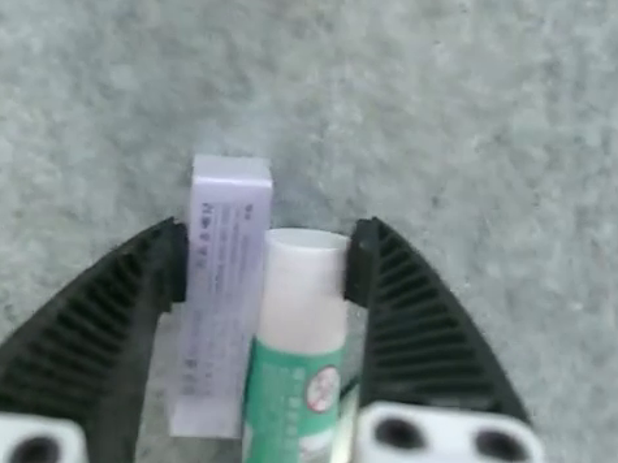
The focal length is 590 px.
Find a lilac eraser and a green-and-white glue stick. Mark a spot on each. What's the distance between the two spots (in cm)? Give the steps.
Lilac eraser: at (223, 284), depth ≈ 11.9 cm
Green-and-white glue stick: at (297, 349), depth ≈ 12.0 cm
Gap in the image plane ≈ 2.0 cm
Depth gap = 12.0 - 11.9 = 0.1 cm
Total distance = √(gap in the image plane² + depth gap²) = √(2.0² + 0.1²) = 2.0 cm
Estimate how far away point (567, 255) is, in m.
0.132
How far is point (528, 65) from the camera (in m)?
0.118
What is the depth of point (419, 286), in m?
0.105
